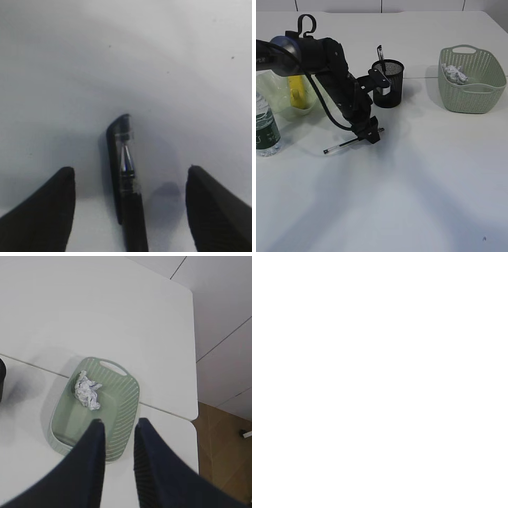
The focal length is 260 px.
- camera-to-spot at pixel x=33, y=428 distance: 0.529 m
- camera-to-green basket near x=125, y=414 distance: 0.583 m
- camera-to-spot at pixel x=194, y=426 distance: 0.707 m
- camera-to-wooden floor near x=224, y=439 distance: 1.660 m
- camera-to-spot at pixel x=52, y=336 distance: 0.656 m
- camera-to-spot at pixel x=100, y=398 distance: 0.625 m
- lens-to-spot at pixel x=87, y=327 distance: 0.720 m
